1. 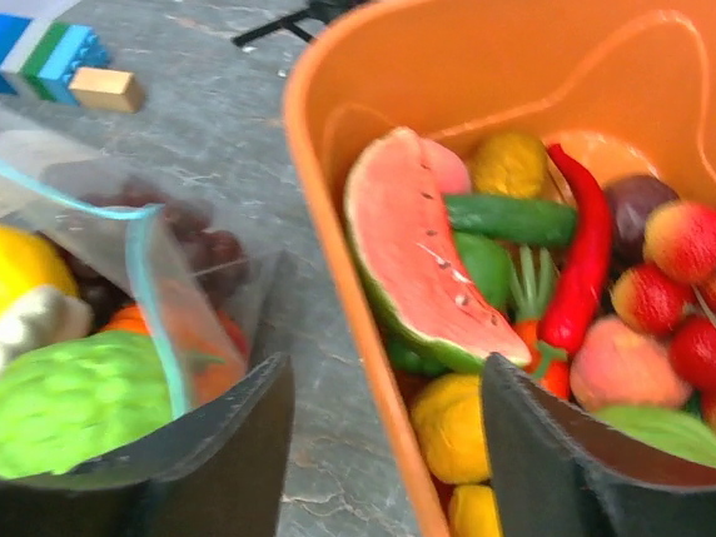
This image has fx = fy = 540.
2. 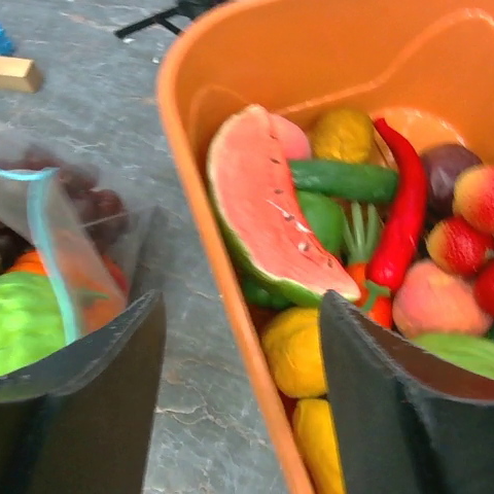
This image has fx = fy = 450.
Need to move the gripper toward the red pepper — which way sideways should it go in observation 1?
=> right
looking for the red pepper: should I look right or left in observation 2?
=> right
